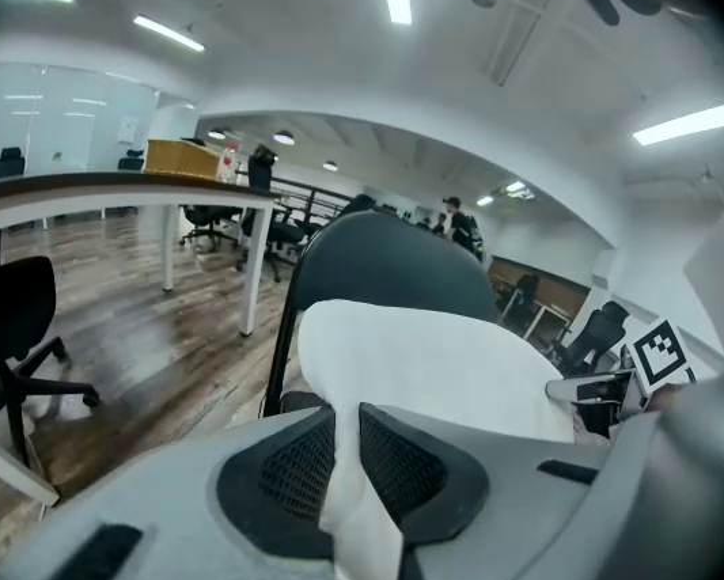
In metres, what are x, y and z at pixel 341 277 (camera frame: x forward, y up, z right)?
(0.308, 0.019, -0.030)

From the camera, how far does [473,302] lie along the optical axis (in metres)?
0.405

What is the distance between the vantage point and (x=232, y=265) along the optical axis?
1.713 m

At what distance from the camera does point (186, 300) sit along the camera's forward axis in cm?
102.9

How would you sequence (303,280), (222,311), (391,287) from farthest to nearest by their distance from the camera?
(222,311) > (391,287) > (303,280)

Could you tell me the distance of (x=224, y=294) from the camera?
126.2cm

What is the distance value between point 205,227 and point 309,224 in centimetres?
129.0

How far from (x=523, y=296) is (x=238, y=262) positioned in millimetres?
4763

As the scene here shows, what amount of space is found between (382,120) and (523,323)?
4.360m

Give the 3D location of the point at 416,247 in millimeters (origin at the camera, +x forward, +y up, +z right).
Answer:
(360, 75, 96)

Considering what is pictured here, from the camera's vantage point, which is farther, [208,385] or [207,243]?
[207,243]

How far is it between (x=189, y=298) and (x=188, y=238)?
139.5 centimetres

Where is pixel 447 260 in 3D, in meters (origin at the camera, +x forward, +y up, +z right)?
(0.384, 0.058, 0.164)

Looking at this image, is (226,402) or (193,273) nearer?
(226,402)

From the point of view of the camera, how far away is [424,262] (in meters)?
0.364

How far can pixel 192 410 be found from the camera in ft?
1.735

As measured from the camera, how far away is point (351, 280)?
0.314 meters

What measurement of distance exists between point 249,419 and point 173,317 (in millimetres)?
758

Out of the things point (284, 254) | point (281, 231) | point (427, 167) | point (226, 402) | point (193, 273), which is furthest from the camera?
point (427, 167)

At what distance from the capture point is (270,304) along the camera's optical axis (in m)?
1.376

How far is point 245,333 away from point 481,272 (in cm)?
108.3

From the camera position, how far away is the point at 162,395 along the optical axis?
1.664ft

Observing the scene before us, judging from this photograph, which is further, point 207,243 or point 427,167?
point 427,167
